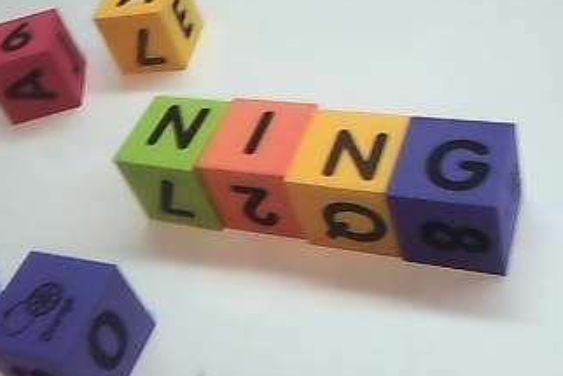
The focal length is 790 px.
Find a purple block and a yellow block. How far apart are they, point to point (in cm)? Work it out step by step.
Purple block: at (455, 179), depth: about 36.0 cm
Yellow block: at (347, 156), depth: about 38.8 cm
Offset across the image: about 4.8 cm
Depth offset = 38.8 - 36.0 = 2.8 cm
Straight-line distance = sqrt(offset across the image^2 + depth offset^2) = sqrt(4.8^2 + 2.8^2) = 5.6 cm
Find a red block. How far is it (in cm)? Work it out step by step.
Pixel: (32, 65)
Edges: (17, 18), (44, 114)
Apparent size = sqrt((44 - 17)^2 + (114 - 18)^2) = 100 px
True size: about 7.0 cm
Depth = focal length * true size / apparent size = 790 * 7.0 / 100 = 55.3 cm
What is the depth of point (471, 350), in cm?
35.4
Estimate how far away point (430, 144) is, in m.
0.379
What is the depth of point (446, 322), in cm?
36.7
